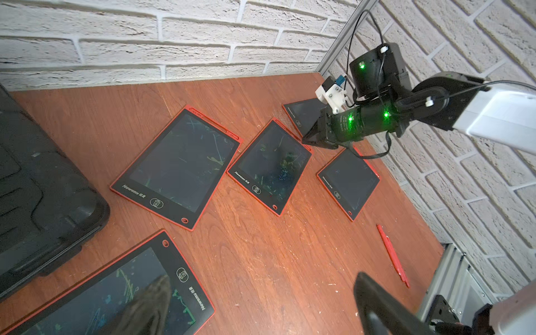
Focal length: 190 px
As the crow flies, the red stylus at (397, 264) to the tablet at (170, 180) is 55 centimetres.
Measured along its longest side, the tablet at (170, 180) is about 22 centimetres.
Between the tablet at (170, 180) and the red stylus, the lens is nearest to the tablet.
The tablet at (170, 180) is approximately 14 centimetres in width.
